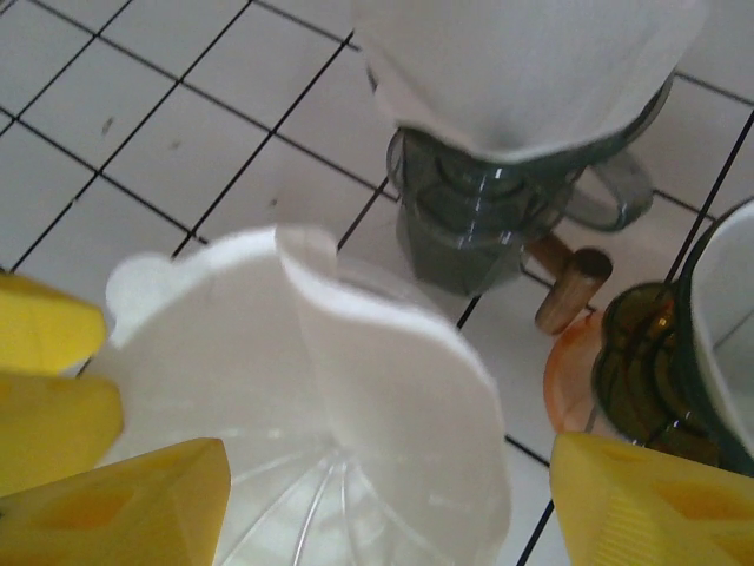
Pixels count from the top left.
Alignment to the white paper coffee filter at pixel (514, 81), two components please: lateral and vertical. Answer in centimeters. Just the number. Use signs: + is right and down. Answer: 5.8, -6.3
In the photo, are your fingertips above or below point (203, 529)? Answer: above
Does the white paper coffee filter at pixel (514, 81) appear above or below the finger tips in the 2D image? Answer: above
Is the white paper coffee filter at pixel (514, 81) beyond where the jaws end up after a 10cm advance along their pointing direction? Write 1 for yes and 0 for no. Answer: 1
